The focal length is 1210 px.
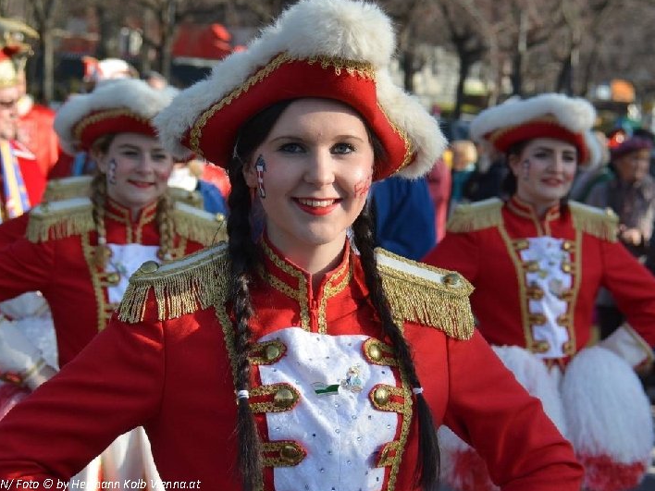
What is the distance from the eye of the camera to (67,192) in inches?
187

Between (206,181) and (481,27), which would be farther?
(481,27)

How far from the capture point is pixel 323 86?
2.47 metres

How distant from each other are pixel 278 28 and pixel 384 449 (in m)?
0.91

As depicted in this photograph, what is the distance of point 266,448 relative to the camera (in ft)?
8.28

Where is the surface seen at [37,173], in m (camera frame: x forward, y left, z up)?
(6.04, 1.45, 0.36)

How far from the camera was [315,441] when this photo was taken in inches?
99.6

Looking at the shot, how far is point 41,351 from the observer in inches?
181

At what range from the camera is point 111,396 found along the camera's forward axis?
243 cm

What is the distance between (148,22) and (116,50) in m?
4.86

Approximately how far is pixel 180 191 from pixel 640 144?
5.41 metres

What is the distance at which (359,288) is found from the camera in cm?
273

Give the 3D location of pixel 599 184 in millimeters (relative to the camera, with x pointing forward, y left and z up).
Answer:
(9760, -2193, 493)

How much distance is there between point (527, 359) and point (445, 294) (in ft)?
8.56

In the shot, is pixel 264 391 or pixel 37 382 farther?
pixel 37 382

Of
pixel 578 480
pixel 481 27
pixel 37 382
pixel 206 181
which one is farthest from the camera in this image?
pixel 481 27

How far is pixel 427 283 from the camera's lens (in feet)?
9.05

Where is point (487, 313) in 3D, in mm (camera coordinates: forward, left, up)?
(5543, -732, -314)

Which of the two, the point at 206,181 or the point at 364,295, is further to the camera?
the point at 206,181

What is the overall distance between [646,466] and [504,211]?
4.32 ft

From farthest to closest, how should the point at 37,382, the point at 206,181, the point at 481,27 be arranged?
1. the point at 481,27
2. the point at 206,181
3. the point at 37,382

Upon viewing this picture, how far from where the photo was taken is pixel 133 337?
248 centimetres

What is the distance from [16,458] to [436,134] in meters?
1.15
